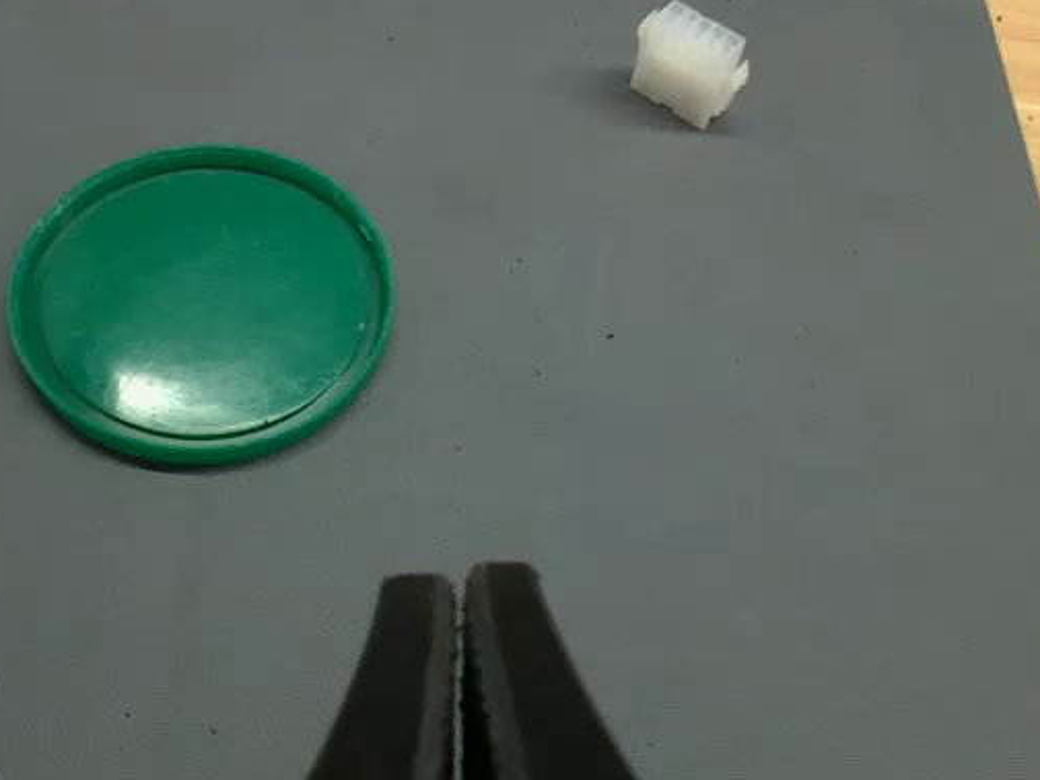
* **nearest pick (the white terminal at (x=692, y=60), the grey mat at (x=732, y=447)):** the grey mat
* **the green lid at (x=202, y=303) grip opening:** 87 mm
* **viewer distance to the green lid at (x=202, y=303):** 290 mm
* **range the green lid at (x=202, y=303) to the white terminal at (x=692, y=60):** 142 mm
* **width across the white terminal at (x=692, y=60):** 31 mm
